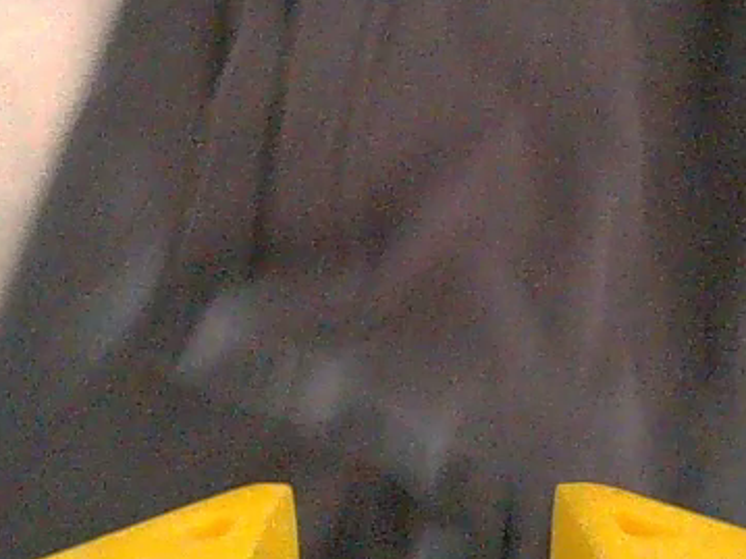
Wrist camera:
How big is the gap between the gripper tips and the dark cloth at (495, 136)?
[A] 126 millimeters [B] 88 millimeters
A
